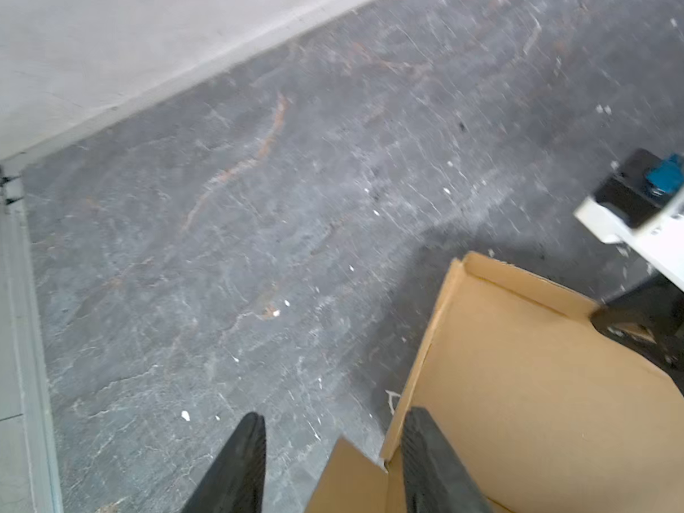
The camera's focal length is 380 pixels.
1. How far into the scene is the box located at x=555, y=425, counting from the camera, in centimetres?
About 33.0 cm.
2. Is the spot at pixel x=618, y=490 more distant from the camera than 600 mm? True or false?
false
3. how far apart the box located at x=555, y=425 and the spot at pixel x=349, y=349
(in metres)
I get 0.180 m.
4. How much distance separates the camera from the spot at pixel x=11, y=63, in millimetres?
Close to 361 mm.
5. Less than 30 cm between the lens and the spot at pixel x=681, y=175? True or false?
true
